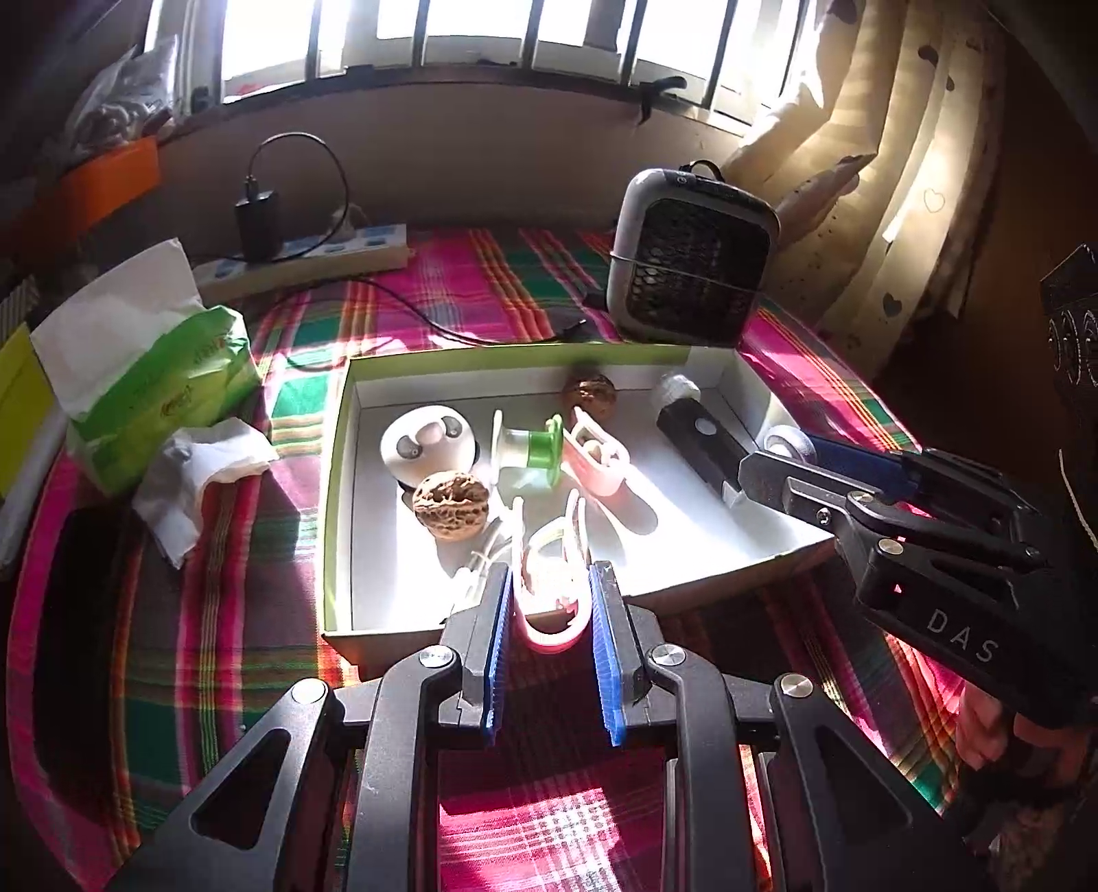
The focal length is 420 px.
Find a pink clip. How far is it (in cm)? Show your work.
Pixel: (596, 460)
Edge pixels: (571, 475), (609, 434)
Size in the image = sqrt((609 - 571)^2 + (475 - 434)^2) = 56 px
Physical size ≈ 2.7 cm
Depth = focal length * physical size / size in the image = 420 * 2.7 / 56 = 20.2 cm
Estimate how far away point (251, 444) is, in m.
0.172
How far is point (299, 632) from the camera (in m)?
0.139
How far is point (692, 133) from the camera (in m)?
0.448
